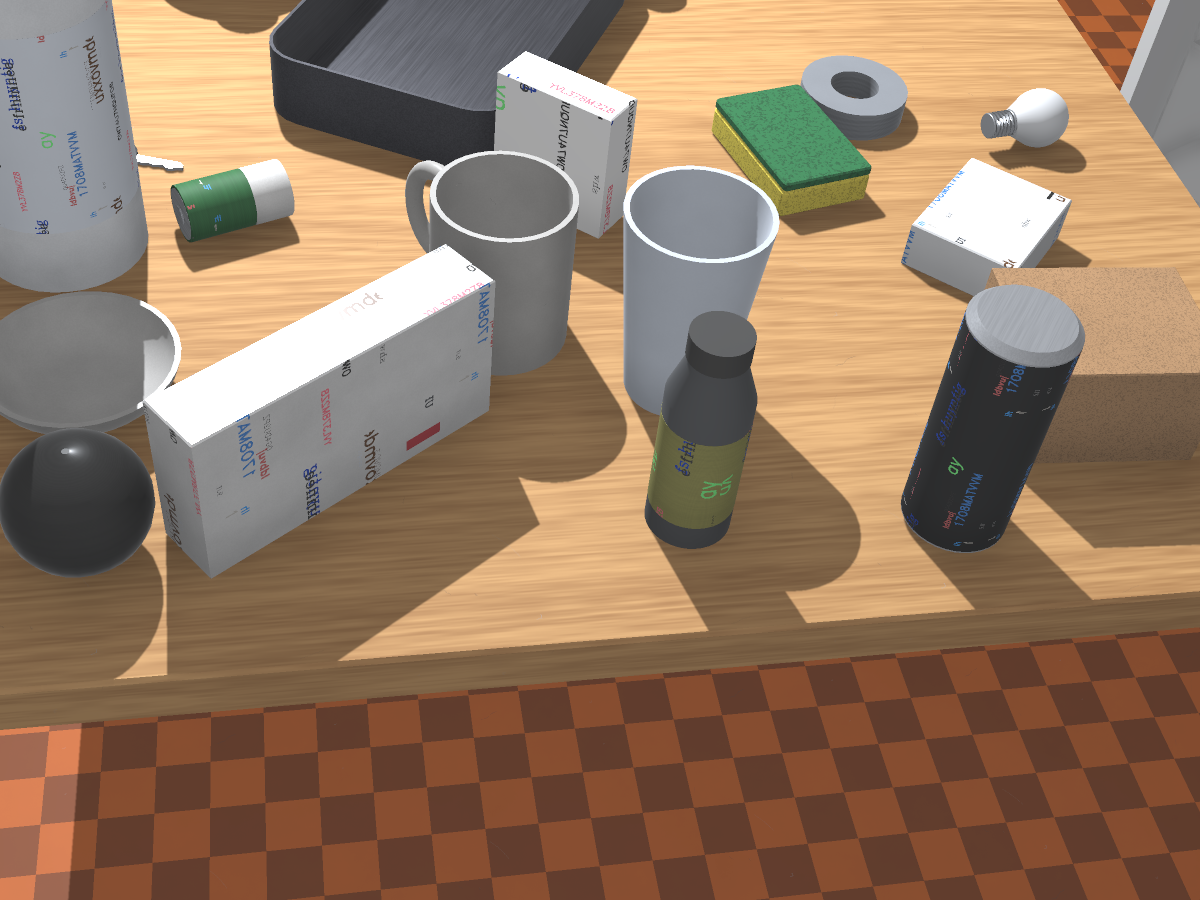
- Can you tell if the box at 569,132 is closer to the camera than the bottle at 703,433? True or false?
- false
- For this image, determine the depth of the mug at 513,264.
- around 76 cm
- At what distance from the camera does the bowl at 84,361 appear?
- around 79 cm
